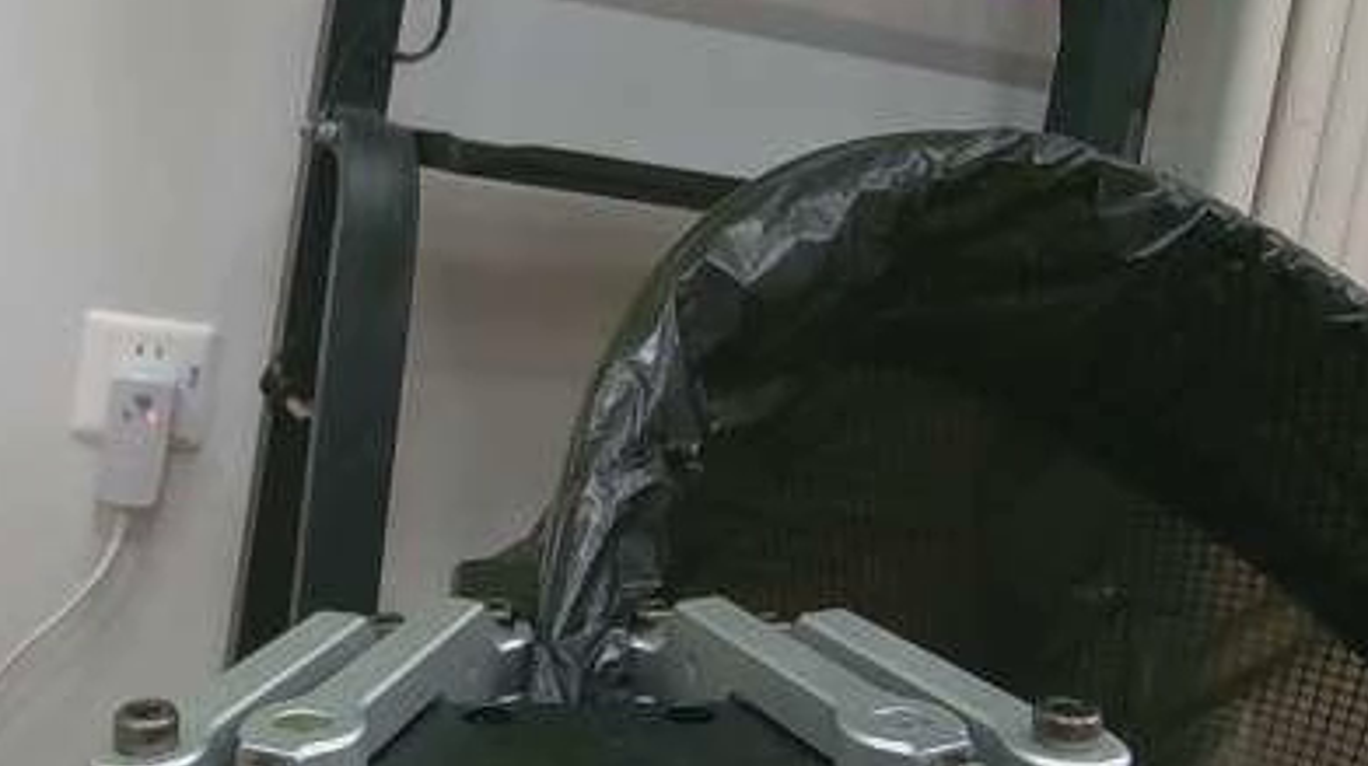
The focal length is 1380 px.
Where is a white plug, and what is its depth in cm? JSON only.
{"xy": [138, 431], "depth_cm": 89.8}
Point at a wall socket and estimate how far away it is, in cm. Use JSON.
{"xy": [113, 337], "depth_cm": 91.6}
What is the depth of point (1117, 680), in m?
0.298
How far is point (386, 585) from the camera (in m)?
0.988
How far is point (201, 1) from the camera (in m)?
0.907
